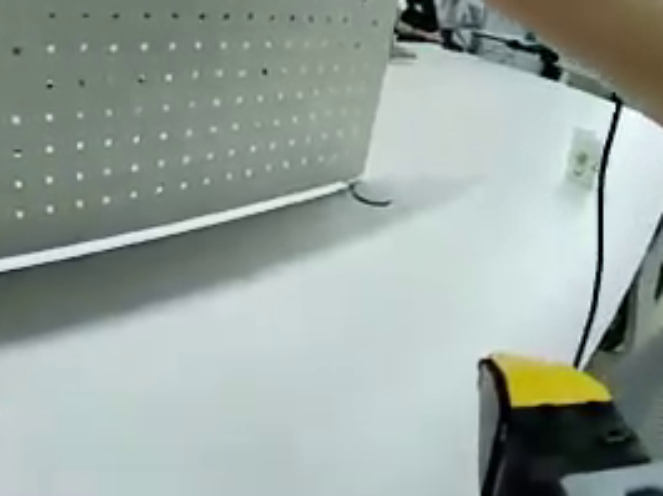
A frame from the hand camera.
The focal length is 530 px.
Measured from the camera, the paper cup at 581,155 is 81 centimetres away.
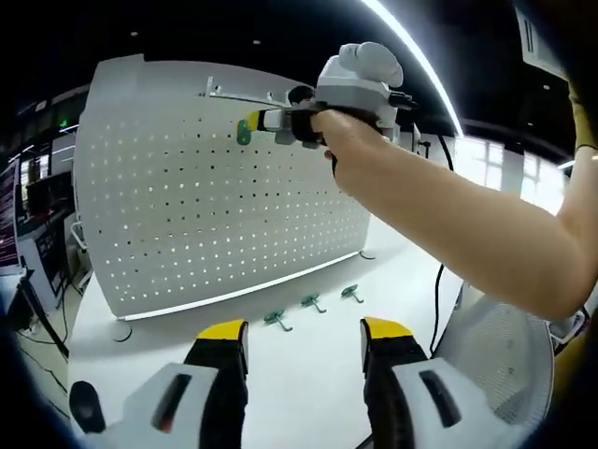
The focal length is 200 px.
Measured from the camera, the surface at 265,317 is 32 centimetres away.
